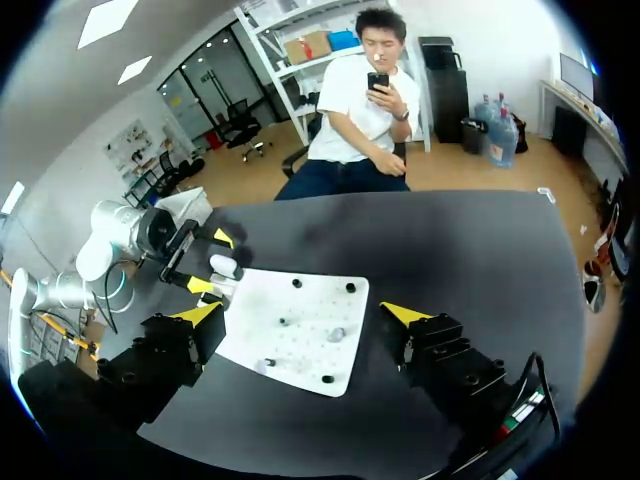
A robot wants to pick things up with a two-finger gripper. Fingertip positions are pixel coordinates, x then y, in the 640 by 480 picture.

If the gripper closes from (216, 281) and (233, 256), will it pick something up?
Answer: Yes

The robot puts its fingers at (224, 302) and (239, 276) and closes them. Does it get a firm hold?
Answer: No

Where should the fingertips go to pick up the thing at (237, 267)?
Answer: [[221, 283], [237, 257]]

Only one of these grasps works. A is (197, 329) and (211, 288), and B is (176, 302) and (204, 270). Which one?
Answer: B

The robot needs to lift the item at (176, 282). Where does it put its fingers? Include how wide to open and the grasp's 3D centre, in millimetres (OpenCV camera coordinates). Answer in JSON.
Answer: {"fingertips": [[186, 305], [201, 270]], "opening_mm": 69, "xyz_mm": [-190, 90, 307]}

